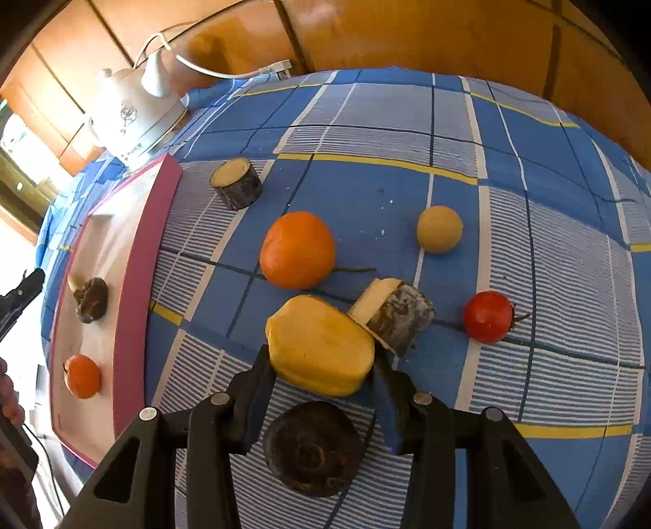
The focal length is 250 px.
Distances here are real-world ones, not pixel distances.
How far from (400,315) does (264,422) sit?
8.8cm

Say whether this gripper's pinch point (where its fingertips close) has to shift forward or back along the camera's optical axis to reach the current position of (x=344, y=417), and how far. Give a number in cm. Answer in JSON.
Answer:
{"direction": "back", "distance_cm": 3.2}

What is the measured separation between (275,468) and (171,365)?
0.101 meters

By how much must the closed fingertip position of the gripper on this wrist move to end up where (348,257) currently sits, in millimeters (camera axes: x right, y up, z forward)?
(15, 52, 15)

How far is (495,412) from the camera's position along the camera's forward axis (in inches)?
2.42

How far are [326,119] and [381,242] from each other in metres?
0.151

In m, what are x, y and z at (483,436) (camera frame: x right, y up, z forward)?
(0.050, -0.047, 0.054)

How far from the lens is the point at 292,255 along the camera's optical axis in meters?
0.117

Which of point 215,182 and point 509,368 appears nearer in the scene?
point 509,368

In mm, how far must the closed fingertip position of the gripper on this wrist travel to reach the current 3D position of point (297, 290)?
38

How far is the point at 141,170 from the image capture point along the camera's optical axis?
208 mm

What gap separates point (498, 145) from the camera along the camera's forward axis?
0.149 meters

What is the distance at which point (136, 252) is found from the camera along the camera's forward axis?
15.3cm

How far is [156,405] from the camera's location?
0.424 feet

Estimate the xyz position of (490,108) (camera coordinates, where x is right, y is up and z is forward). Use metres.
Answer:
(0.180, 0.187, 0.168)

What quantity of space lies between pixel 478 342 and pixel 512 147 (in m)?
0.179

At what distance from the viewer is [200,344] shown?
14.2cm

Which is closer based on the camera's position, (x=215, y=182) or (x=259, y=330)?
(x=259, y=330)

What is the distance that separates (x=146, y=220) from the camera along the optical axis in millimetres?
167

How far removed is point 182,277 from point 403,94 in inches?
10.89

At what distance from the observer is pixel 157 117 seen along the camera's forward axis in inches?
9.99

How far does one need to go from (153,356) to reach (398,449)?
0.166m

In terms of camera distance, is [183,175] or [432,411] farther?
[183,175]

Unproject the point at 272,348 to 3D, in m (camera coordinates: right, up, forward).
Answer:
(-0.020, -0.027, 0.101)

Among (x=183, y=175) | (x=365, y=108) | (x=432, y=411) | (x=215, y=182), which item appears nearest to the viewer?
(x=432, y=411)

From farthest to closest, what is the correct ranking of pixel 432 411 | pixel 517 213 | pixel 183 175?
pixel 183 175 → pixel 517 213 → pixel 432 411

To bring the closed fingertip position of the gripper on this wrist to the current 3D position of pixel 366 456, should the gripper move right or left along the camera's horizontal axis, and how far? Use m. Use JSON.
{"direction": "right", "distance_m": 0.021}
